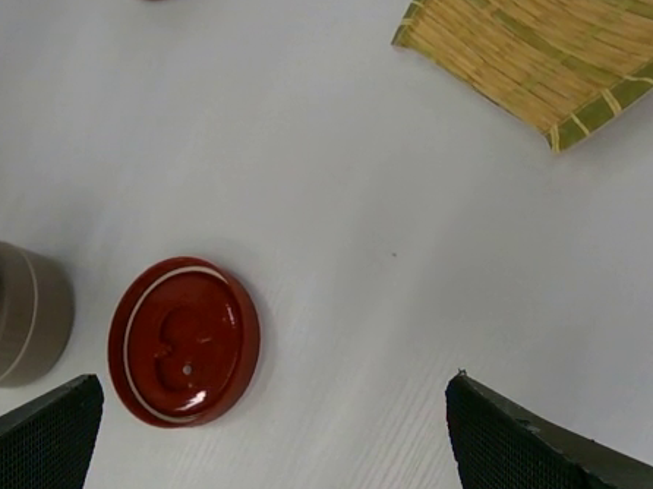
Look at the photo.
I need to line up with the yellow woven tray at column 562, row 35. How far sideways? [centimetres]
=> 15.5 to the right
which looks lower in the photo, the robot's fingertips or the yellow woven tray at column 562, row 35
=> the robot's fingertips
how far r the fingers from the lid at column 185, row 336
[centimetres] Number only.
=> 25.9
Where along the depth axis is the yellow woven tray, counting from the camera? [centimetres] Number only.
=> 30.7
